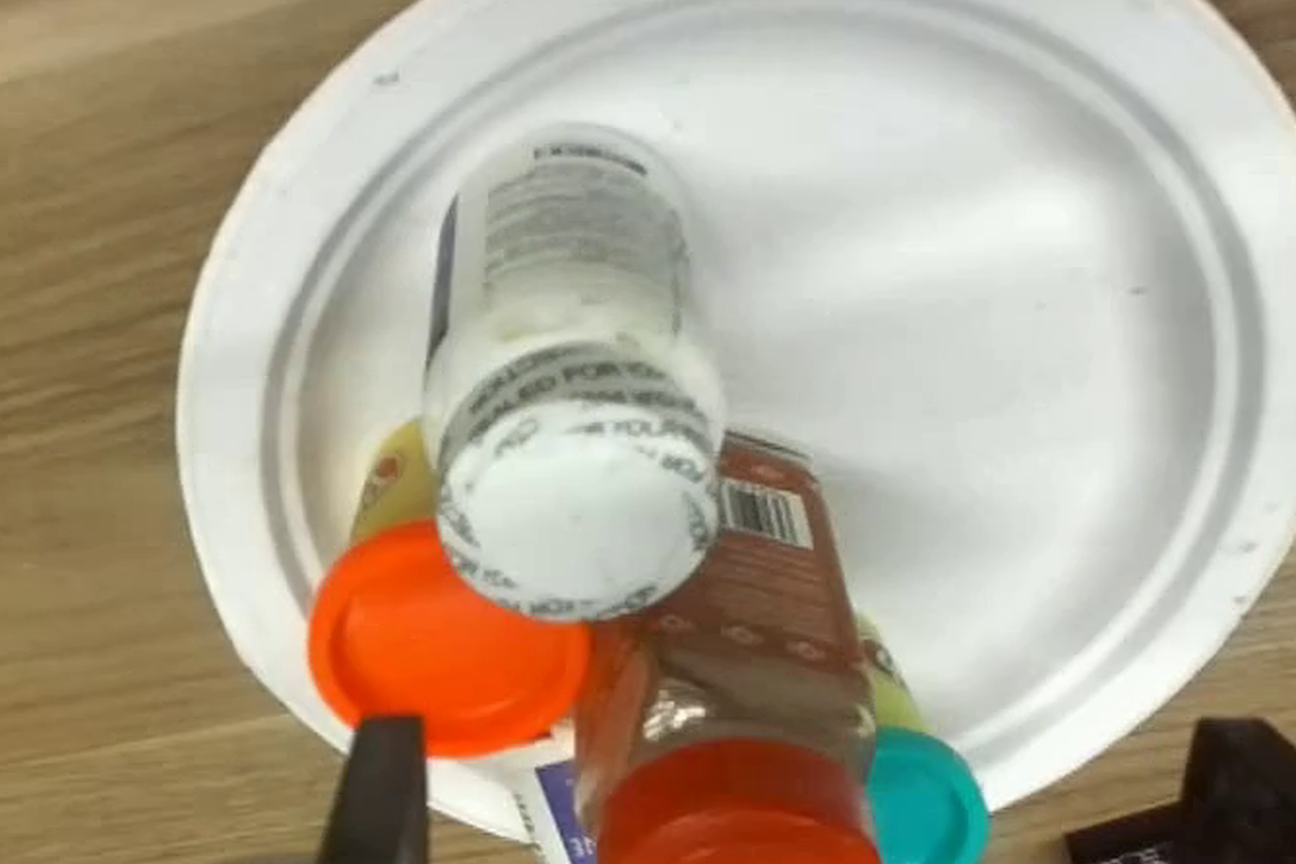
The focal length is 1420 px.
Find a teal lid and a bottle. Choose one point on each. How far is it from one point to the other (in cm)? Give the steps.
Teal lid: pixel (926, 797), depth ≈ 27.7 cm
Bottle: pixel (574, 394), depth ≈ 19.0 cm
Difference in the image plane ≈ 9.8 cm
Depth difference = 27.7 - 19.0 = 8.7 cm
Straight-line distance = √(difference in the image plane² + depth difference²) = √(9.8² + 8.7²) = 13.1 cm
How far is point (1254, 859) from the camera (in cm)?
14.5
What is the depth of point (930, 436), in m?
0.288
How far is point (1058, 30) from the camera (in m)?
0.222
